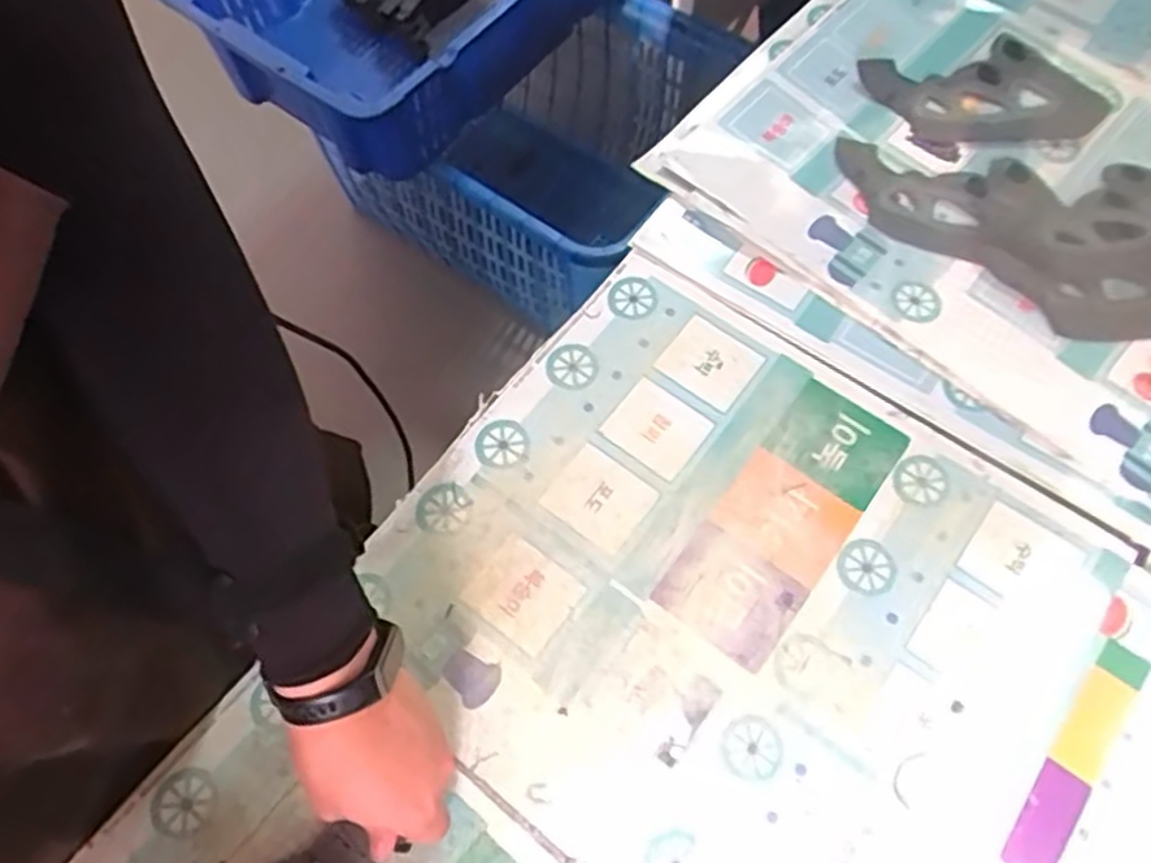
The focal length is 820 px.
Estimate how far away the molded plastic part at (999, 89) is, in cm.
77.3
